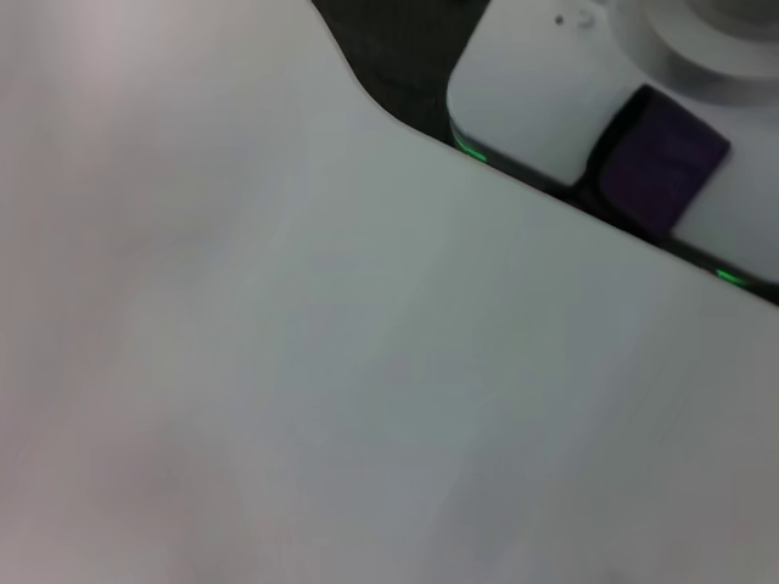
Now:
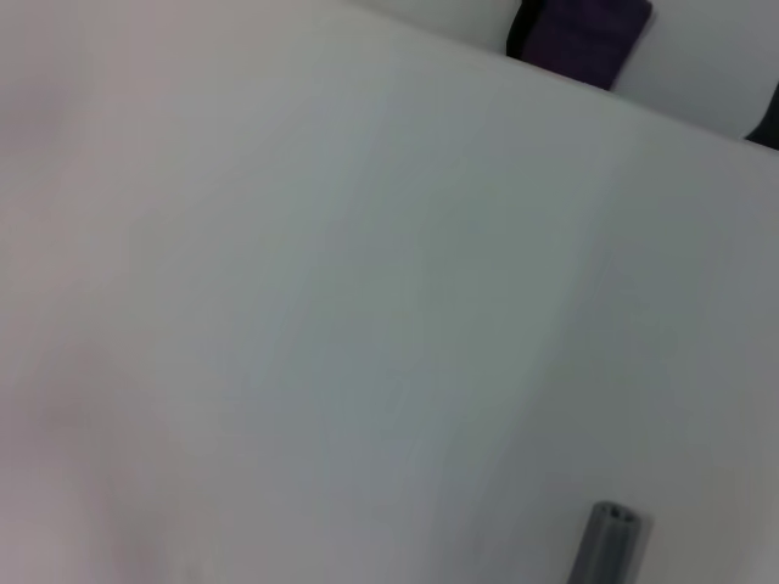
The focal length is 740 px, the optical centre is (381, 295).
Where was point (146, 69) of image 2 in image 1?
[293, 183]
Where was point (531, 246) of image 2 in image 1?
[577, 369]
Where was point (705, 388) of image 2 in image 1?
[711, 515]
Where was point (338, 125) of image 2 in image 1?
[435, 248]
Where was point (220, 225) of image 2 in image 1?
[328, 311]
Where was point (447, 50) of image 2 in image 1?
[530, 203]
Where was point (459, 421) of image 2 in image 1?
[496, 506]
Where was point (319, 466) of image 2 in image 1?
[373, 523]
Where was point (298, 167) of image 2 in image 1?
[397, 275]
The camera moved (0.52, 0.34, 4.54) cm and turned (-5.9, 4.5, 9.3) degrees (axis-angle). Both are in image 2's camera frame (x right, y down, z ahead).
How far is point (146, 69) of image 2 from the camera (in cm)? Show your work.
In image 1: (293, 183)
Lens distortion: small
Corrected for the turn = (293, 183) rotated by (5.9, -4.5, -9.3) degrees = (207, 123)
Parallax in x = 207 - 146 = 61 px
Pixels from centre = 207 - 381 = -174 px
Depth = (focal length * move right - pixels from centre * move ahead) / parallax = (740 * 0.52 - (-174) * 4.54) / 61 = (384.8 - (-789.96)) / 61 = 1174.76 / 61 = 19.3 cm
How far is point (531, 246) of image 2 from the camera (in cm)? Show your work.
In image 1: (577, 369)
Lens distortion: small
Corrected for the turn = (577, 369) rotated by (5.9, -4.5, -9.3) degrees = (519, 265)
Parallax in y = 265 - 246 = 19 px
Pixels from centre = 265 - 295 = -30 px
Depth = (focal length * move down - pixels from centre * move ahead) / parallax = (740 * 0.34 - (-30) * 4.54) / 19 = (251.6 - (-136.2)) / 19 = 387.8 / 19 = 20.4 cm
